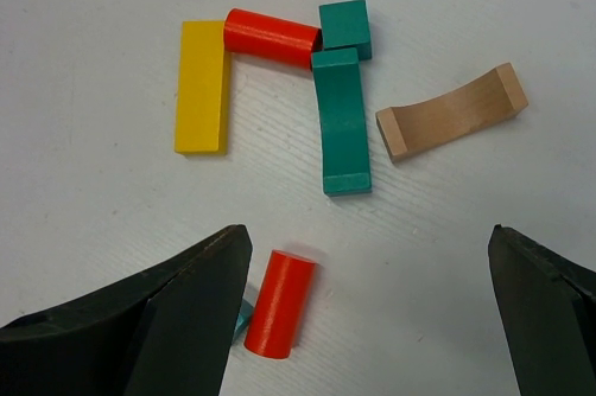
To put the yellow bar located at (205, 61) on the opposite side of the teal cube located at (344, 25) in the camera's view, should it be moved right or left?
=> Right
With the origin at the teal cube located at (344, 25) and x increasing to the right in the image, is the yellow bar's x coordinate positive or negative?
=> Negative
